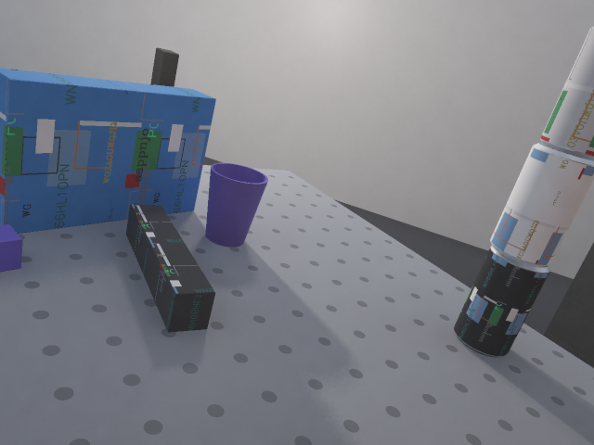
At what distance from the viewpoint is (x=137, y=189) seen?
2.123 feet

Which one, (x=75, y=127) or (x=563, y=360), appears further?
(x=563, y=360)

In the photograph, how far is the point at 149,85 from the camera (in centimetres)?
64.4

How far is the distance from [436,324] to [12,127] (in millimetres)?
540

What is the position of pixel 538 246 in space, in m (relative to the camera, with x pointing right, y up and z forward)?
(0.254, -0.025, 0.521)

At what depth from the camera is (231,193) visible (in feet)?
2.04

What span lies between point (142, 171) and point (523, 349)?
0.54 metres

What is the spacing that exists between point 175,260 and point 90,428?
194 millimetres

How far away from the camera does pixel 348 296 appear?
0.62 m

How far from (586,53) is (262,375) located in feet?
1.43

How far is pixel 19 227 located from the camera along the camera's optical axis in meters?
0.54

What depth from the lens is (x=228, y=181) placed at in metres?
0.61

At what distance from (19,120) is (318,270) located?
405 mm

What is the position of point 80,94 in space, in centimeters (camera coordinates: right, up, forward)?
(-24.4, 14.5, 53.2)

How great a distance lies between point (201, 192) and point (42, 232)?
0.31 metres

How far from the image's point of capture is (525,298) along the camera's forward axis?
546 millimetres

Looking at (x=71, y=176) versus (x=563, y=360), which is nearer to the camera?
(x=71, y=176)

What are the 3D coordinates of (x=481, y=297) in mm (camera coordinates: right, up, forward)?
(211, -86, 566)

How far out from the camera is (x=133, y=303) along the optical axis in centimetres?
48.2

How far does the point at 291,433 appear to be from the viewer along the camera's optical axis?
1.254 feet
